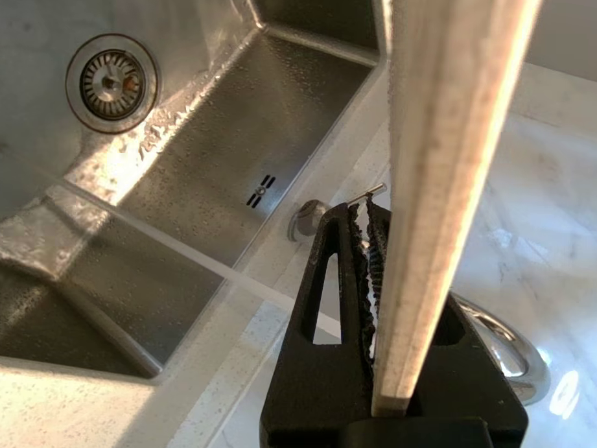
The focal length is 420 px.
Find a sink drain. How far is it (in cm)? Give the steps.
Position in the image: (113, 74)
Edges: (111, 34), (111, 133)
Size in the image = 133 - 34 = 99 px
Actual size ≈ 11.5 cm
Distance from the camera = focal length × actual size / size in the image = 420 × 11.5 / 99 = 48.8 cm
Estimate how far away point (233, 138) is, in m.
0.581
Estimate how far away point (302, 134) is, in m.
0.566
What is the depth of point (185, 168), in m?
0.575
